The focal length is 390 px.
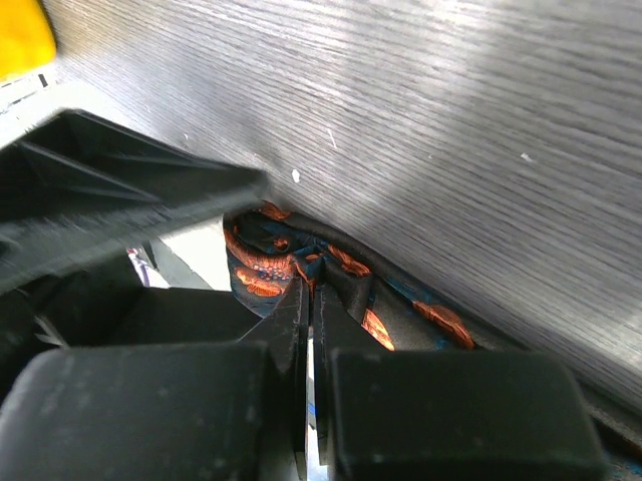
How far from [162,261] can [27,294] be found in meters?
0.280

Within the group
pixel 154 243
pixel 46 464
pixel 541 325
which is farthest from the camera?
pixel 154 243

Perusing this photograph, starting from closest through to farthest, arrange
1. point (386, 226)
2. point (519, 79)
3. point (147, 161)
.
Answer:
1. point (519, 79)
2. point (386, 226)
3. point (147, 161)

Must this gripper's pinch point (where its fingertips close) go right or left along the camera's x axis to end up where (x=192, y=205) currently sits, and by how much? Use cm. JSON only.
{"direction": "left", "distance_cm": 4.0}

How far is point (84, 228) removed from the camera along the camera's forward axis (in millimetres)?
118

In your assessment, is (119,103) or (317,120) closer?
(317,120)

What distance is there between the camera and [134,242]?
0.126m

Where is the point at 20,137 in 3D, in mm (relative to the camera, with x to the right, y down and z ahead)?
(-103, -35, 133)

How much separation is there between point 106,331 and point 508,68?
190 millimetres

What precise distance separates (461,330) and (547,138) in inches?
2.48

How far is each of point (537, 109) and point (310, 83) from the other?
61mm

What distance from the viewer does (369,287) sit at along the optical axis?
13.4 cm

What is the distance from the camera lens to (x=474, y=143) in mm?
85

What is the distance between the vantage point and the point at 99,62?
21.7 centimetres

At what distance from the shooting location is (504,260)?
3.85 inches

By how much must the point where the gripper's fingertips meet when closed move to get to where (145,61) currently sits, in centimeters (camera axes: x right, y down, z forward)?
(-7.7, -9.9, 2.6)

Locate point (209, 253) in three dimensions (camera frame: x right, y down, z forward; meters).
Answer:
(-0.082, 0.009, 0.282)

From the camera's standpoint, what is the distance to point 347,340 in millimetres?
85

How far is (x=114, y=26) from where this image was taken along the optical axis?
7.00 inches

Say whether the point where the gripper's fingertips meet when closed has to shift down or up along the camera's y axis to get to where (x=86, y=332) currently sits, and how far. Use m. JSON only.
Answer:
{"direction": "down", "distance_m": 0.023}

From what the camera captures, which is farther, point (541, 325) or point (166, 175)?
point (166, 175)

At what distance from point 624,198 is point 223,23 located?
0.385 feet

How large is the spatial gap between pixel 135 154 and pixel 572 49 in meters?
0.139

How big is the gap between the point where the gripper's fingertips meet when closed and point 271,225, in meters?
0.030

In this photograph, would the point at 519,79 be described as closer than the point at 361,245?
Yes

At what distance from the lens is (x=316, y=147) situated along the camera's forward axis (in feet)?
0.411

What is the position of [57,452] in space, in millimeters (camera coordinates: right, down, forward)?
(-20, 16, 29)
